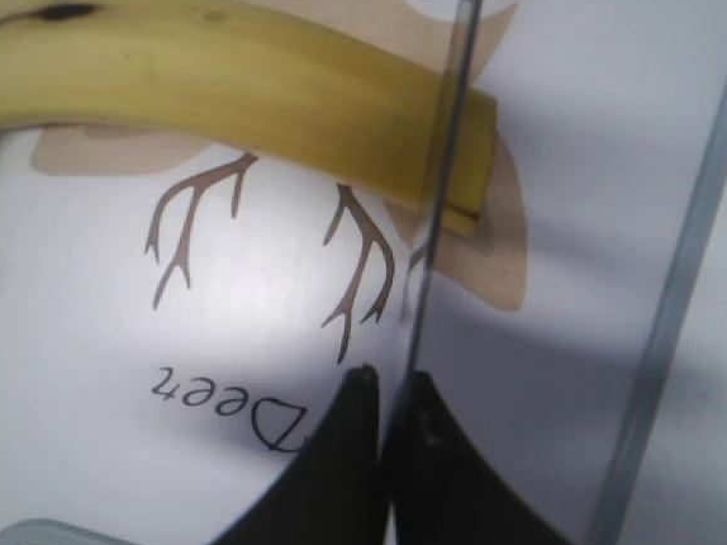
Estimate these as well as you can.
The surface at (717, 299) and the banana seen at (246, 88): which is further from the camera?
The surface at (717, 299) is the more distant one.
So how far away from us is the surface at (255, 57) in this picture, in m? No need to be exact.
Around 0.14 m.
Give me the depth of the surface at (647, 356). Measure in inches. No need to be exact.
It's about 7 in away.
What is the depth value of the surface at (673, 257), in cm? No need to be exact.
The depth is 17 cm.
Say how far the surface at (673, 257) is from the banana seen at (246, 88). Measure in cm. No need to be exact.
Somewhere around 12 cm.
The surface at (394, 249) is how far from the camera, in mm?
Roughly 174 mm from the viewpoint.
